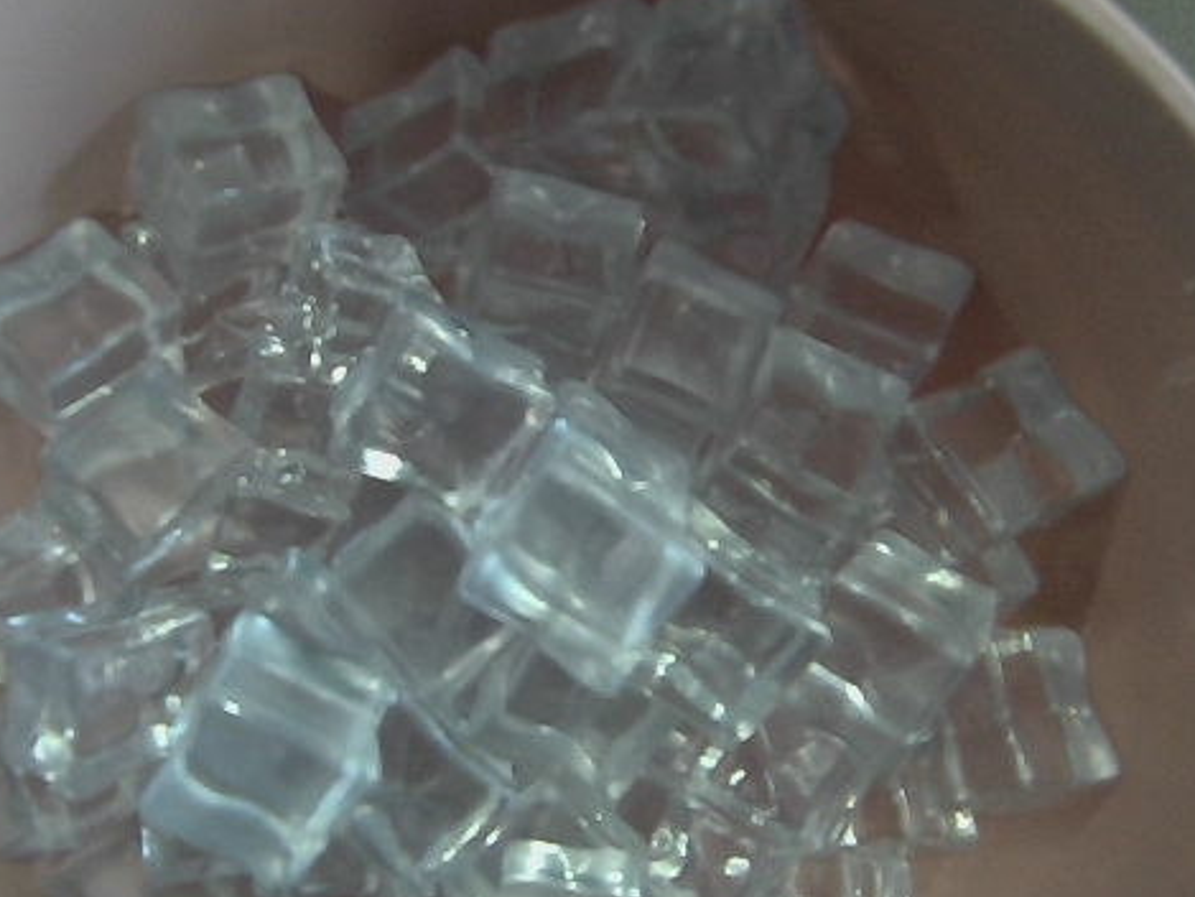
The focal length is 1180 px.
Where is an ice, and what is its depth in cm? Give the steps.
Location: (62, 319)
Edges: (30, 253), (108, 390)
Size in the image = √((108 − 30)² + (390 − 253)²) = 158 px
True size ≈ 2.3 cm
Distance from the camera = focal length × true size / size in the image = 1180 × 2.3 / 158 = 17.2 cm
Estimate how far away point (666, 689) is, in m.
0.166
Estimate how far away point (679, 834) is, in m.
0.178
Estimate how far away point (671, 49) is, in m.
0.150
